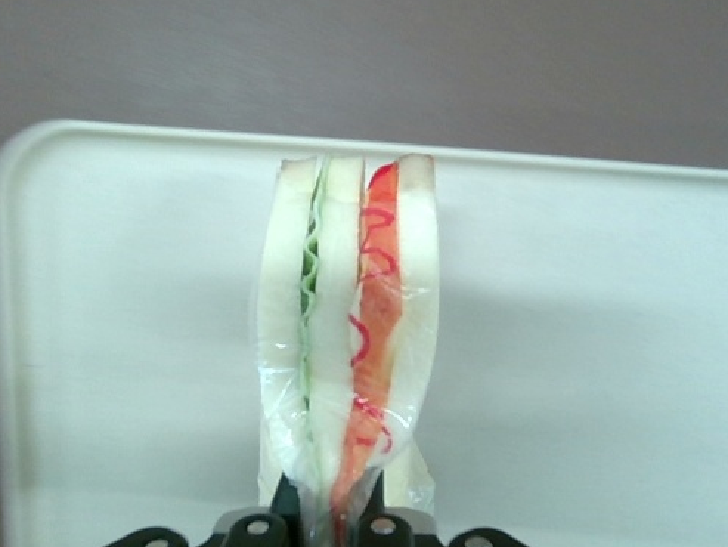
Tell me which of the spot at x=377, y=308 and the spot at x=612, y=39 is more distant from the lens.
The spot at x=612, y=39.
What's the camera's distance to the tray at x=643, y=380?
26.1 centimeters.
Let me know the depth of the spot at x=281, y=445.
13.5 centimeters.
